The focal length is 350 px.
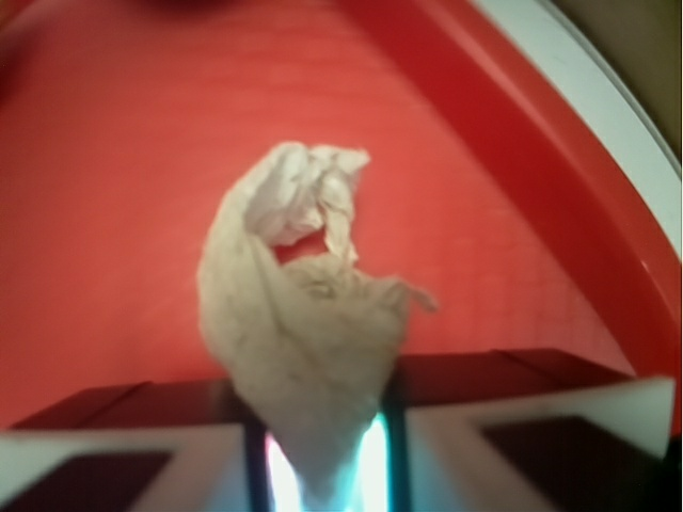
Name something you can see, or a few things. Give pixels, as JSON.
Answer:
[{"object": "white paper", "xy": [304, 353]}]

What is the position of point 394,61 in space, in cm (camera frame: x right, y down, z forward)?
(1.9, -5.4, 9.3)

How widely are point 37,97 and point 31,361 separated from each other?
7.0 cm

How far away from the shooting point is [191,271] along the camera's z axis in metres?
0.088

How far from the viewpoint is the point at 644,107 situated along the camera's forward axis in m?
0.100

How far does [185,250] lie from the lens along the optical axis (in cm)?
8.8

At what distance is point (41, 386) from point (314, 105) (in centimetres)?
10.2

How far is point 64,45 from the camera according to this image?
88mm

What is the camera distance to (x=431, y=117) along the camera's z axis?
95 mm

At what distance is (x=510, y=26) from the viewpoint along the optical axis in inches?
3.95

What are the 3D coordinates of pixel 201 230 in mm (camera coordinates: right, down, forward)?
(-31, -8, 89)

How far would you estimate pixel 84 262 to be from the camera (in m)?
0.086

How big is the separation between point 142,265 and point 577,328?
118 millimetres

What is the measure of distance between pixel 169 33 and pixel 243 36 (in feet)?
0.068

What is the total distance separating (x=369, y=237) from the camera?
0.301 feet
